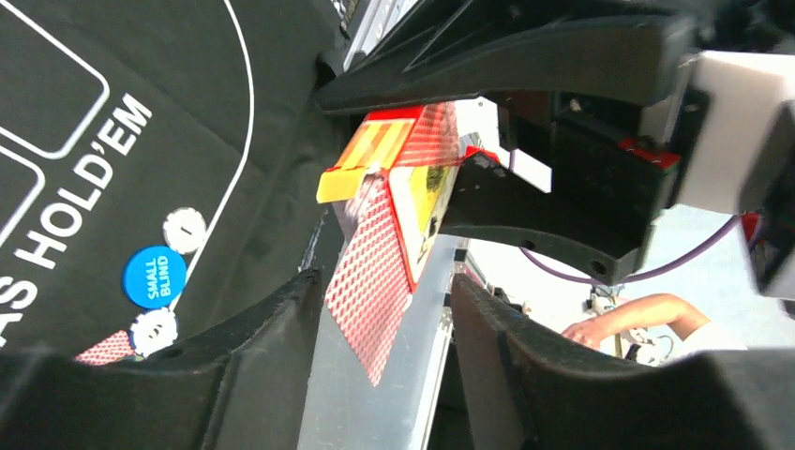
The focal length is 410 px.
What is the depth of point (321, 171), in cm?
50.2
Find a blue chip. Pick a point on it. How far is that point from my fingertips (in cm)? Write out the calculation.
Where the fingertips would meet: pixel (383, 277), depth ≈ 14.9 cm
Blue chip: pixel (156, 271), depth ≈ 32.5 cm
Ahead = object depth − fingertip depth = 32.5 − 14.9 = 17.6 cm
Right of the fingertips ≈ -18.6 cm
Down from the fingertips ≈ 1.7 cm
Straight-line distance = √(ahead² + right² + down²) = √(17.6² + (-18.6)² + 1.7²) = 25.7 cm
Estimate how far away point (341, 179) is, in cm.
12.2
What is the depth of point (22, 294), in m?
0.255
